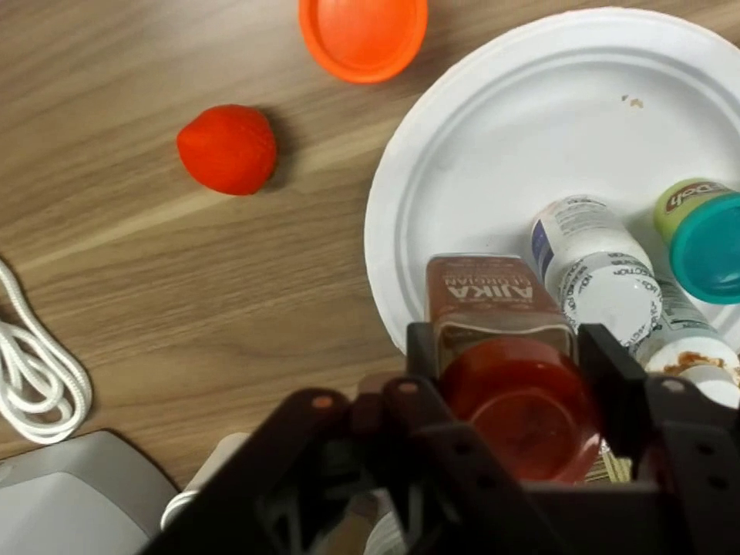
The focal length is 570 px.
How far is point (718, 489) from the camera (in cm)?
8.7
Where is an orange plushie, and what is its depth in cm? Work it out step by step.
Position in the image: (226, 141)
Endpoints: (178, 149), (276, 149)
Apparent span = 276 - 178 = 98 px
Physical span ~ 4.4 cm
Depth = focal length * physical span / apparent span = 570 * 4.4 / 98 = 25.6 cm
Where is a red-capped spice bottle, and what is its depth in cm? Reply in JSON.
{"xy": [513, 390], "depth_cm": 14.0}
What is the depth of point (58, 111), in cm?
30.4
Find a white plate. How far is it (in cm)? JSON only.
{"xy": [527, 132], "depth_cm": 28.4}
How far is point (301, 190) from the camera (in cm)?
31.0
